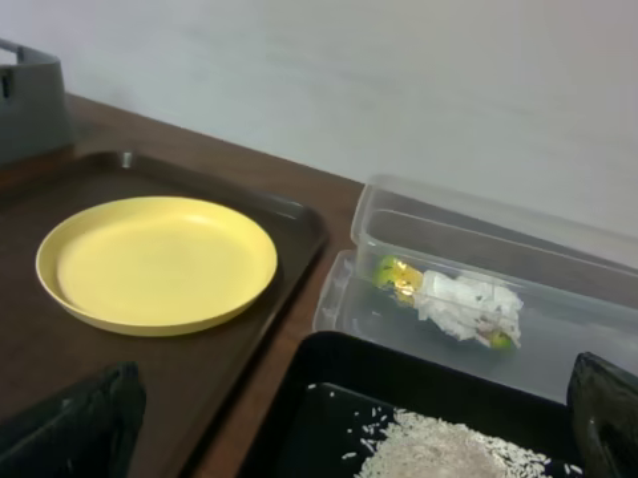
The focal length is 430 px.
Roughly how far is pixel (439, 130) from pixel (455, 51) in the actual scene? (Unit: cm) 9.8 centimeters.
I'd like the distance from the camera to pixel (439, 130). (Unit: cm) 55.8 centimeters.
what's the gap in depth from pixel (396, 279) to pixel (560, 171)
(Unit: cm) 15.5 centimeters.
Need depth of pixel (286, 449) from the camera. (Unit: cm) 26.0 centimeters.
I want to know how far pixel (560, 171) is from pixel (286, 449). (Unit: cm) 47.4 centimeters.
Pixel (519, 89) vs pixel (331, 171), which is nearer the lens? Pixel (519, 89).
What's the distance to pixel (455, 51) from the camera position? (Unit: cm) 51.1 centimeters.
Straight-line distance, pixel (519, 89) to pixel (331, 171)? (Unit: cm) 27.1 centimeters.
